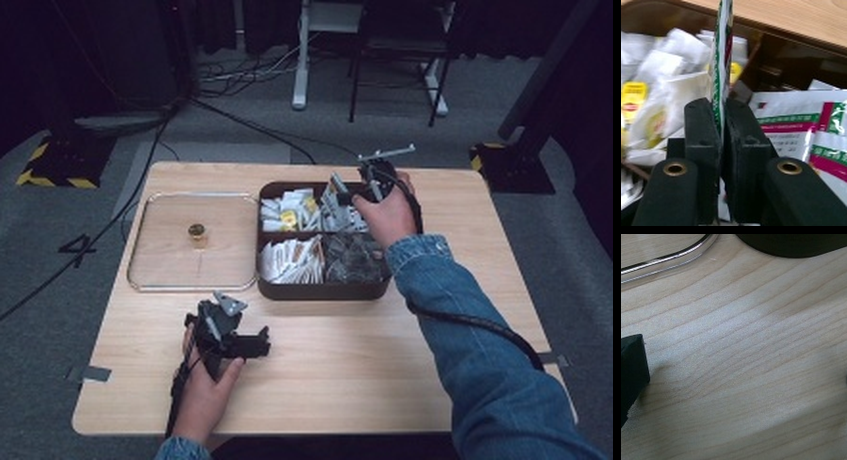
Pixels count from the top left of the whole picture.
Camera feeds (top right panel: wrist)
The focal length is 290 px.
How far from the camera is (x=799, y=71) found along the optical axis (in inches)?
8.55

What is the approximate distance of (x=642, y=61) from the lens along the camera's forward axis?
225 mm

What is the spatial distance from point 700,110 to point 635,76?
0.133 metres

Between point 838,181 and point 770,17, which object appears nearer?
point 838,181

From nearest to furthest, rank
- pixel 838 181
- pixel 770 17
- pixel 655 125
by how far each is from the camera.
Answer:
1. pixel 838 181
2. pixel 655 125
3. pixel 770 17

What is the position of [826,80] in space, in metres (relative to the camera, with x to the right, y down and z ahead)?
(0.064, -0.023, 0.212)

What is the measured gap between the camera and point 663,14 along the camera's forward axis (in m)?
0.234

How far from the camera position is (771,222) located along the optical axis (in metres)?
0.075

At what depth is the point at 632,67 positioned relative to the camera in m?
0.221

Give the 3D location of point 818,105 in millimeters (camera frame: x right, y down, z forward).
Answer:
(53, -5, 192)

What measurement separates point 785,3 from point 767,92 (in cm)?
11.4

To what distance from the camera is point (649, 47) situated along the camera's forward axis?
0.237 meters

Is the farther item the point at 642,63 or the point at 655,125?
the point at 642,63

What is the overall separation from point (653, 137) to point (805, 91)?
0.362 ft

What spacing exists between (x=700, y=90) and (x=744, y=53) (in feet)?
0.154

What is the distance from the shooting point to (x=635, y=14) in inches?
9.18

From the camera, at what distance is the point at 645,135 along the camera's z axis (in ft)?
0.618

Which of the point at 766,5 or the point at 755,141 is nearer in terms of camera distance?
the point at 755,141

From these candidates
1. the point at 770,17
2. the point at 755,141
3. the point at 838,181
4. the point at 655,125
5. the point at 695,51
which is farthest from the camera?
the point at 770,17

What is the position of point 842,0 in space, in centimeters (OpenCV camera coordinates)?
(10.1, -10.7, 28.3)

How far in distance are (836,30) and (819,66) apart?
8.6cm

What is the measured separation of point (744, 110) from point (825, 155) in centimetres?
9.4

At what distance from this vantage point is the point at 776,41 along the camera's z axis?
7.98 inches
